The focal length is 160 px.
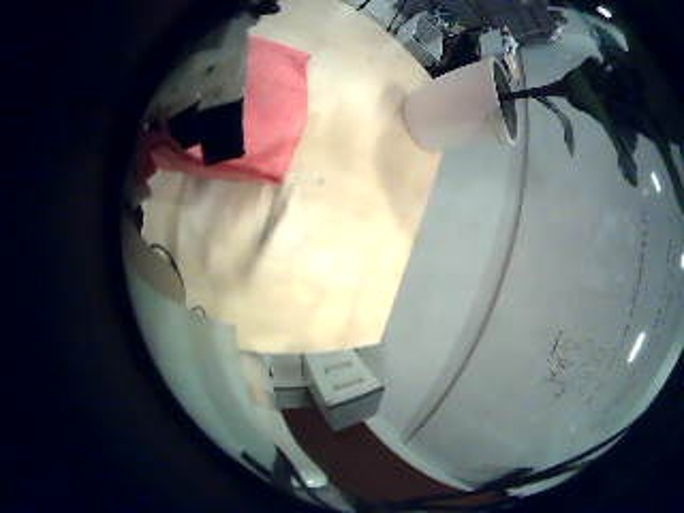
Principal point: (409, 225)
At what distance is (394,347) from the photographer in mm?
884

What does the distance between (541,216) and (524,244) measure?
0.146 meters

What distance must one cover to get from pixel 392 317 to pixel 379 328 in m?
0.662

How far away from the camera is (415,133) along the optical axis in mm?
329

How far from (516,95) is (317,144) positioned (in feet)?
1.180

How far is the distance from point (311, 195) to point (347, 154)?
9.5 centimetres

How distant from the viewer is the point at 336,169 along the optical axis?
0.253 metres

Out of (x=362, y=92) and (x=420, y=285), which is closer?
(x=362, y=92)

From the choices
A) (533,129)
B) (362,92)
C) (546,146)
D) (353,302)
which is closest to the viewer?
(362,92)

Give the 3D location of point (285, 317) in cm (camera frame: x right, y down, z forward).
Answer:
(-22.7, 16.6, 21.8)

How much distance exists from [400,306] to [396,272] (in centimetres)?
67.3

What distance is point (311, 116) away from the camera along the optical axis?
20.0 cm

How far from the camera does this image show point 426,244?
942 mm

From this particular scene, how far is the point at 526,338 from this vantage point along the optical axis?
47.8 cm

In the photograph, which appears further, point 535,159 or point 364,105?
point 535,159

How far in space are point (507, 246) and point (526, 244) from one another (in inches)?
3.43

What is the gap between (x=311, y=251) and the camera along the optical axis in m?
0.245

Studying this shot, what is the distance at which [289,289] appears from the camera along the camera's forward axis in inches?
8.78

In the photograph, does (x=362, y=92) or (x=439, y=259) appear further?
(x=439, y=259)

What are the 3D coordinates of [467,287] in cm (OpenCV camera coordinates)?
(27.6, 29.9, 72.5)

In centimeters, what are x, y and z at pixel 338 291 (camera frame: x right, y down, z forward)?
(-14.3, 13.2, 29.1)

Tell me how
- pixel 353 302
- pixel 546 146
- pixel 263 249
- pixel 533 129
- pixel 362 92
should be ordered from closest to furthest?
1. pixel 263 249
2. pixel 362 92
3. pixel 353 302
4. pixel 546 146
5. pixel 533 129

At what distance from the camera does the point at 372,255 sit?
336mm
